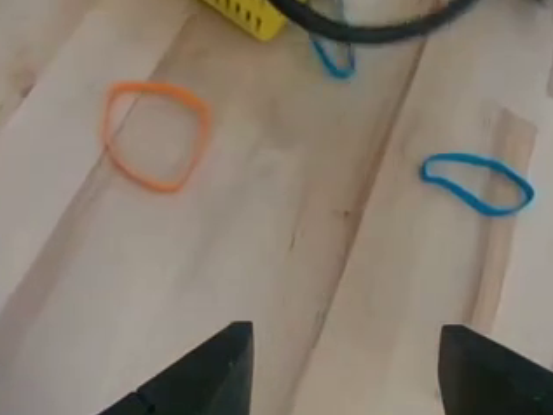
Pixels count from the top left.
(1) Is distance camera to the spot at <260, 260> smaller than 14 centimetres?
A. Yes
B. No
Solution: B
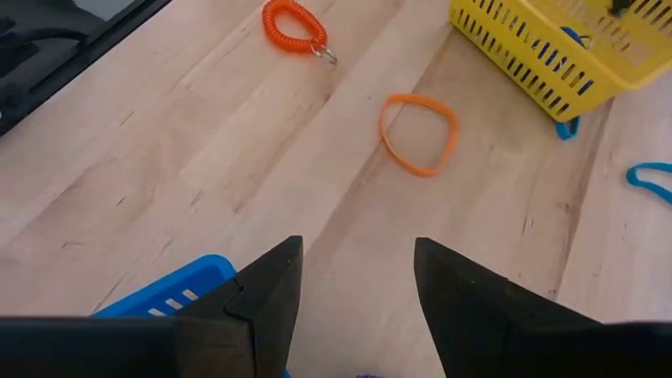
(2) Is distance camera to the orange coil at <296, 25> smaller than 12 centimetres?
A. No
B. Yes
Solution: A
